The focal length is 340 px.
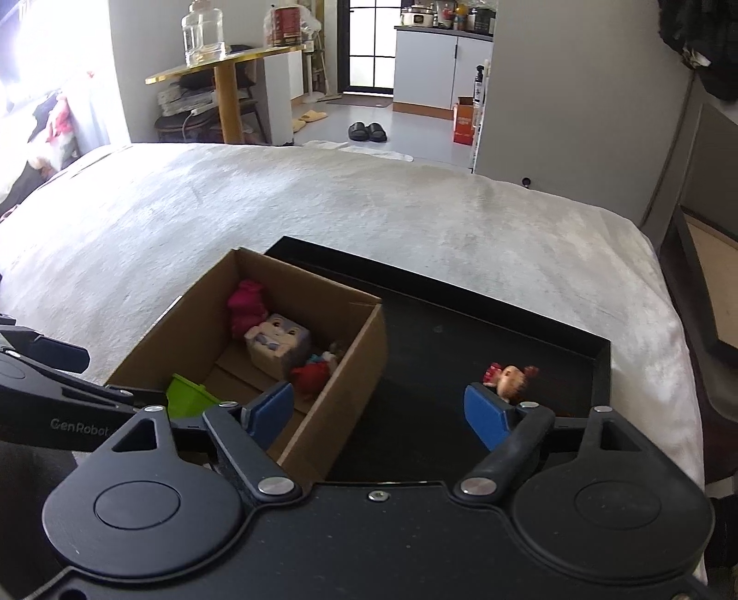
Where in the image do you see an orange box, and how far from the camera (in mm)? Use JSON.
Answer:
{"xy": [463, 120], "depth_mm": 1797}

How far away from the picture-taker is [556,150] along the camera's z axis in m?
1.238

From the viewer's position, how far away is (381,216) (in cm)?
51.9

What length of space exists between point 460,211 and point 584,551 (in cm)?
54.2

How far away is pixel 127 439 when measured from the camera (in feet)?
0.211

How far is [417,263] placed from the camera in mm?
434

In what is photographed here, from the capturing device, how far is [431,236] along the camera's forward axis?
48.3 centimetres

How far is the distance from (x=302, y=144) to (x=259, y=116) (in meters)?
0.387

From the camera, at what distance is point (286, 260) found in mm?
410

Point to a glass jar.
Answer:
[202, 34]

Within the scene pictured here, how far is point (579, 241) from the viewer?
1.562 ft

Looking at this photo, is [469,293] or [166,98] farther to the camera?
[166,98]

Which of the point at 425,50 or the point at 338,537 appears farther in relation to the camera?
the point at 425,50

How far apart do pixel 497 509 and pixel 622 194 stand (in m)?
1.698

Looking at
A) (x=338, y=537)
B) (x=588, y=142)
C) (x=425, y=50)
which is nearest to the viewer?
(x=338, y=537)

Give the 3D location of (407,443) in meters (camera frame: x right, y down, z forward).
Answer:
(0.024, 0.114, 0.265)

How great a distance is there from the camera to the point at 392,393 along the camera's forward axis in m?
0.297

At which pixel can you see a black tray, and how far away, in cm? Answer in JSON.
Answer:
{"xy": [461, 333], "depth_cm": 34.3}

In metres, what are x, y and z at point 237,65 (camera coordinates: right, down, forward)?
(-0.618, -1.044, 1.142)

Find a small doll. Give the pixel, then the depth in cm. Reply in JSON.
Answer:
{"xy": [510, 378], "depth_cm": 27.6}

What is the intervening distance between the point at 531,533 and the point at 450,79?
8.737ft

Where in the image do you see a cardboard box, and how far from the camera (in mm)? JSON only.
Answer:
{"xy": [355, 364], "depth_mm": 221}

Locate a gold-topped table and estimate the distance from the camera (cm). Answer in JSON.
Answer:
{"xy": [222, 64], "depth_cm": 66.6}
